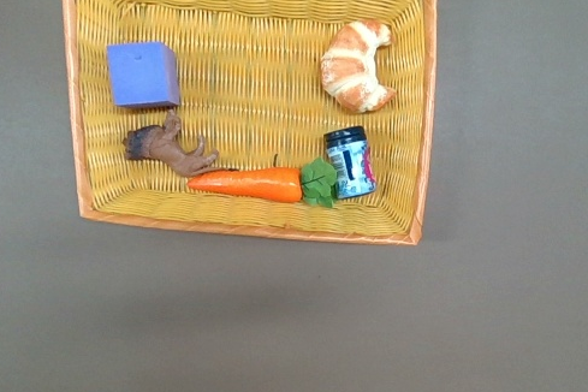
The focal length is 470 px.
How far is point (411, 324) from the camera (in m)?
0.613
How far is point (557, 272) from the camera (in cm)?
59.8
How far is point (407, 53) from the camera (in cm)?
52.0
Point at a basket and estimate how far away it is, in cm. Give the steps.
Position in the image: (248, 28)
Opposite edges: (69, 85), (433, 111)
Size in pixels = sqrt((433 - 69)**2 + (111 - 85)**2) = 365 px
Real size ~ 39.2 cm
Depth = focal length * real size / size in pixels = 470 * 39.2 / 365 = 50.5 cm
